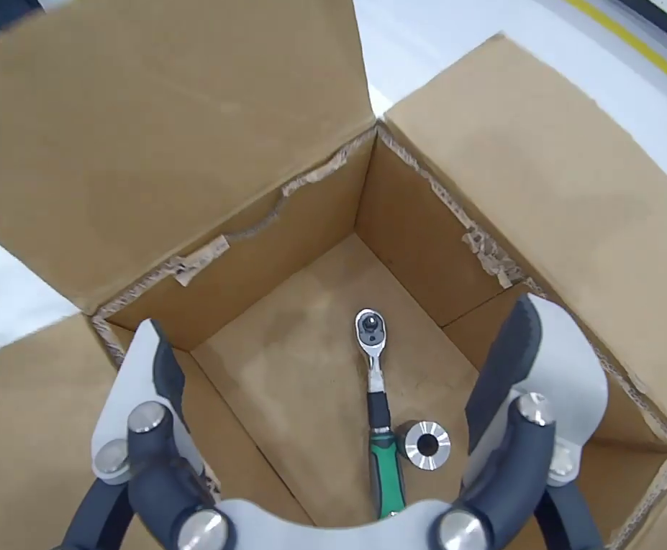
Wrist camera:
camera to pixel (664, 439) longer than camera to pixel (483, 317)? nope
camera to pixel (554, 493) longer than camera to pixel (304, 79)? nope
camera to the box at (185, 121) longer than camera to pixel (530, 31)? nope
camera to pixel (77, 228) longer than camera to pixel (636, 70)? nope
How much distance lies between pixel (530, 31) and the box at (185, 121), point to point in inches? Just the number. 73.1
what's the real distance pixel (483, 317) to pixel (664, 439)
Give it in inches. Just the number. 5.5
